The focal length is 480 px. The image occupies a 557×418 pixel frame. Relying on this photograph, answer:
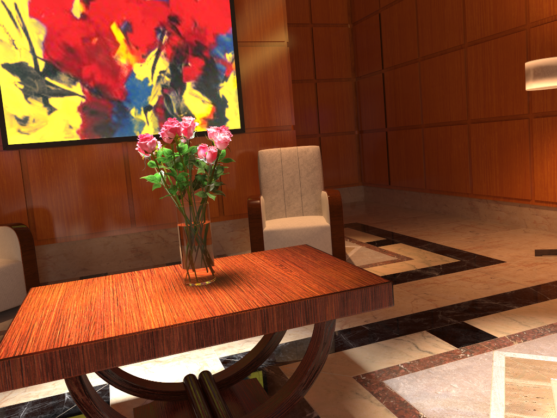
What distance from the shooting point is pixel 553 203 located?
4.31 metres

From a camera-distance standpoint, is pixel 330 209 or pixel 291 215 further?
pixel 291 215

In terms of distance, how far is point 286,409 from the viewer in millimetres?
1632

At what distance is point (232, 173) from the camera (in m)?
4.53

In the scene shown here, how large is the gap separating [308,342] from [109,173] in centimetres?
252

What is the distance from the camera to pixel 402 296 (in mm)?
2997

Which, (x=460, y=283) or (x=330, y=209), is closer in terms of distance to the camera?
(x=460, y=283)

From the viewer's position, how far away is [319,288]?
1562mm

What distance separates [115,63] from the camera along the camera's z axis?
4060 mm

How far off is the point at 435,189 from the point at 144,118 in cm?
352

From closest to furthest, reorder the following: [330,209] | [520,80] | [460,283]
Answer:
[460,283] → [330,209] → [520,80]

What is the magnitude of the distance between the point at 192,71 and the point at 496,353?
10.7 feet

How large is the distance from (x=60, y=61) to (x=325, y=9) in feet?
14.2

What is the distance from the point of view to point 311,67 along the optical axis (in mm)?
7071

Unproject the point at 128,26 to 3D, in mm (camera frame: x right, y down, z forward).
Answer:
(-1267, -1375, 4075)

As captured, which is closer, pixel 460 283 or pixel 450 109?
pixel 460 283

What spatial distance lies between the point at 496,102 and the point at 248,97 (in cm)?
245

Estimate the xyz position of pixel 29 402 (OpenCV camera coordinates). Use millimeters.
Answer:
(-1065, 908, 2057)

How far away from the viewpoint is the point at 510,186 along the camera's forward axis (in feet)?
15.5

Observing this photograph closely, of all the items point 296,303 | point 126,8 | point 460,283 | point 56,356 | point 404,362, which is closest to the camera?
point 56,356

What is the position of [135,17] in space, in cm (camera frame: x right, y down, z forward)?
(-121, -146, 409)

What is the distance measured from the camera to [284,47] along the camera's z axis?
15.2 ft

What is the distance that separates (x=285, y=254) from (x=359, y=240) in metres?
2.76
